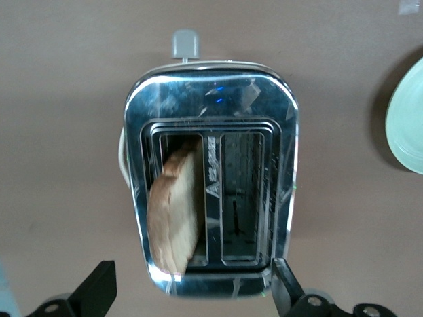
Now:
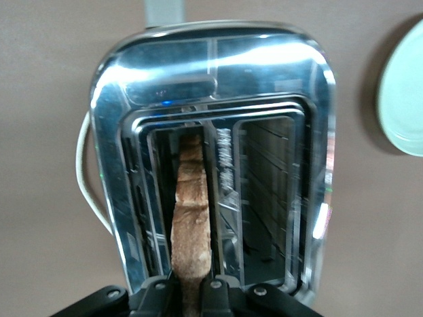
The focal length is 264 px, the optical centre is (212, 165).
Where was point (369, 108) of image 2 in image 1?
[380, 125]
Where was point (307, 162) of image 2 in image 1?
[277, 168]
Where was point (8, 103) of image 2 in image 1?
[77, 97]
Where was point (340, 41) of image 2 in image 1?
[354, 61]
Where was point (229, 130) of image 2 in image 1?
[215, 139]
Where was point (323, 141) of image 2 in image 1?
[287, 153]
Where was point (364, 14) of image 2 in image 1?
[380, 38]
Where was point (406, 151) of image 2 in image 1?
[413, 169]
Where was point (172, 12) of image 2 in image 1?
[189, 47]
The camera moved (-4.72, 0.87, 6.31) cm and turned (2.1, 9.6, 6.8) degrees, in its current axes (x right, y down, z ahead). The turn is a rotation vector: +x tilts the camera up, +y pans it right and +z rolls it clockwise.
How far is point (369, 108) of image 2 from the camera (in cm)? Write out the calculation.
Same point in image 1: (380, 125)
Lens distortion: small
With the camera's turn undone = (380, 125) rotated by (-2.1, -9.6, -6.8) degrees = (318, 122)
Parallax in x = 318 - 369 = -51 px
Pixels from centre = 318 - 212 = 106 px
Depth = (focal length * move right - pixels from centre * move ahead) / parallax = (264 * (-4.72) - 106 * 6.31) / (-51) = (-1246.08 - 668.86) / (-51) = -1914.94 / (-51) = 37.5 cm
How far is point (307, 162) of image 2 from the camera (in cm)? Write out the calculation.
Same point in image 1: (277, 168)
Lens distortion: small
With the camera's turn undone = (277, 168) rotated by (-2.1, -9.6, -6.8) degrees = (232, 173)
Parallax in x = 232 - 307 = -75 px
Pixels from centre = 232 - 212 = 20 px
Depth = (focal length * move right - pixels from centre * move ahead) / parallax = (264 * (-4.72) - 20 * 6.31) / (-75) = (-1246.08 - 126.2) / (-75) = -1372.28 / (-75) = 18.3 cm
